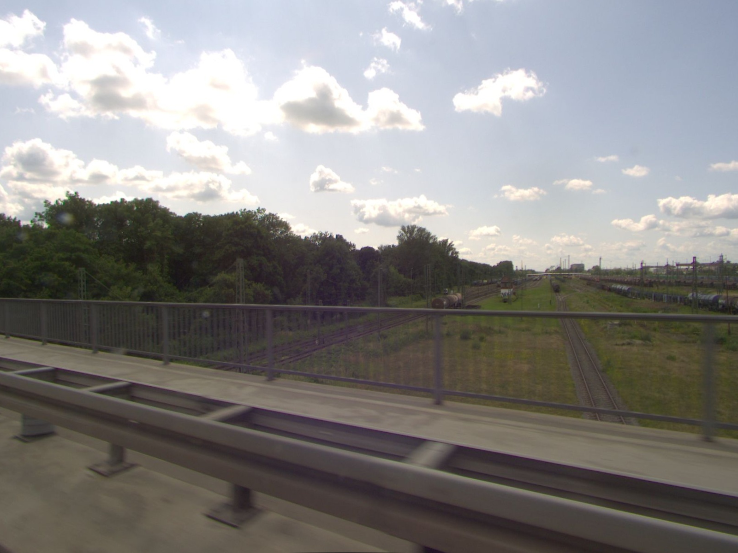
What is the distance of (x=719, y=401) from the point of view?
35.0 meters

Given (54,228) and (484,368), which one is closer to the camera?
(484,368)

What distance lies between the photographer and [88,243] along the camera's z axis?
63.4 metres

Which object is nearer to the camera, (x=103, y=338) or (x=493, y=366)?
(x=103, y=338)

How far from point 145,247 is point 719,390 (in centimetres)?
7527

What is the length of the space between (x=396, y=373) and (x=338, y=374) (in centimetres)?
648

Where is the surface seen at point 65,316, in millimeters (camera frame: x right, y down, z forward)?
(-6400, 821, 9216)

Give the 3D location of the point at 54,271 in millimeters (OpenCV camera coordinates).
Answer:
(-39134, -639, 54383)

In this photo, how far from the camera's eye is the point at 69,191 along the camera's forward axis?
242ft

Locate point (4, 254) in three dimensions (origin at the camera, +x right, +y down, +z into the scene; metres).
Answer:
(-45.40, -2.66, 54.15)

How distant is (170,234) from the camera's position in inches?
3011

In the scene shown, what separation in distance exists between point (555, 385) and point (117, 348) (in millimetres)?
39251

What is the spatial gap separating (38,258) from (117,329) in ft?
194

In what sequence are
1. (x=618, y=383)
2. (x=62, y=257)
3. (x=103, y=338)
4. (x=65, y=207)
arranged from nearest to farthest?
(x=103, y=338) → (x=618, y=383) → (x=62, y=257) → (x=65, y=207)

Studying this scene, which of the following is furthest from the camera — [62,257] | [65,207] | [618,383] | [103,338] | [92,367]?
[65,207]

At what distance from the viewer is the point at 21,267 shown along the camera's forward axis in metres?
50.3

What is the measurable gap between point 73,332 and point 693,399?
41433 mm

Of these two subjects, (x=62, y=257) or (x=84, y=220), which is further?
(x=84, y=220)

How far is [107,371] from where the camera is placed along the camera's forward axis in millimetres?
6858

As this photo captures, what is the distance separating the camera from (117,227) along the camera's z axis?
75.8m

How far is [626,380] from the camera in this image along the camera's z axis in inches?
1689

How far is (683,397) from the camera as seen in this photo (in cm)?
3632

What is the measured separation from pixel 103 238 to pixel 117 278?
18.3 metres
